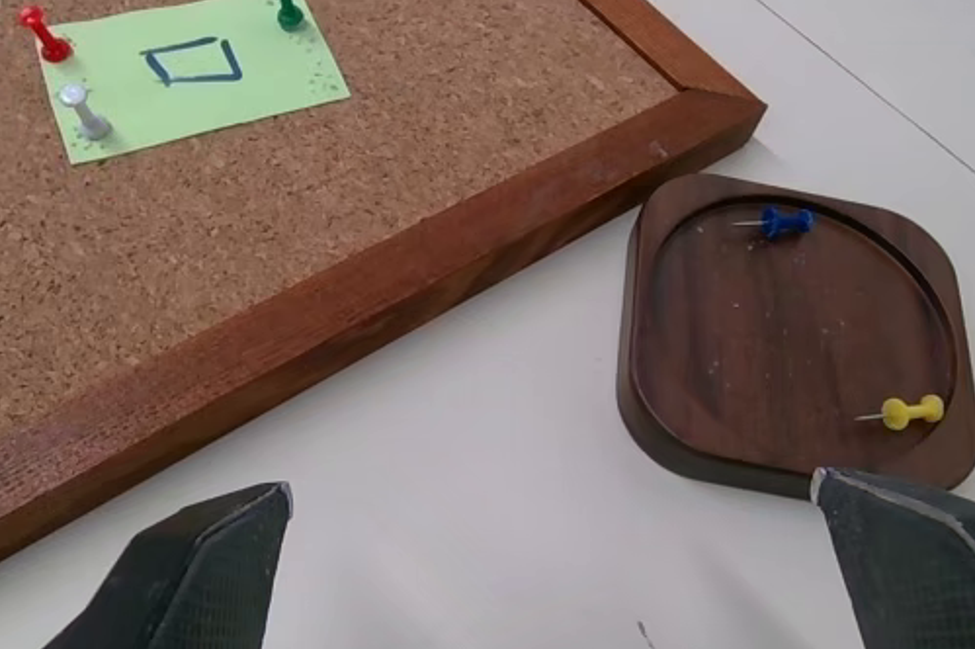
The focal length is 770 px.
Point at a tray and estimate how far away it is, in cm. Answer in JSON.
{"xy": [794, 331], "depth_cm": 19.6}
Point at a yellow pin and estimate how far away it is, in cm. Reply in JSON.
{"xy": [909, 413], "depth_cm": 18.2}
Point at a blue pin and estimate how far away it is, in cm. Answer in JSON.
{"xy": [778, 223], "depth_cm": 20.7}
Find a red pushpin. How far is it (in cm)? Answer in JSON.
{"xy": [42, 36], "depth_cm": 20.1}
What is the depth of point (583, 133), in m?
0.219
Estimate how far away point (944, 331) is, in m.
0.203
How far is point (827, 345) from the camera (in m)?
0.195
